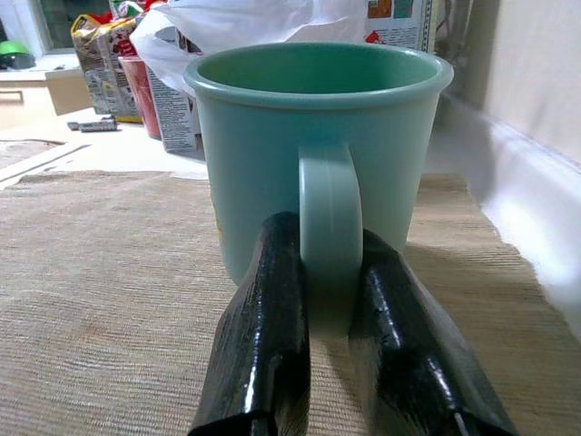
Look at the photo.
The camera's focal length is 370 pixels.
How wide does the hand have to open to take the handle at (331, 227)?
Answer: 12mm
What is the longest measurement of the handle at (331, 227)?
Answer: 44mm
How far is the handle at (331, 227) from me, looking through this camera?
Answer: 70mm
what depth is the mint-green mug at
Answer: 89mm
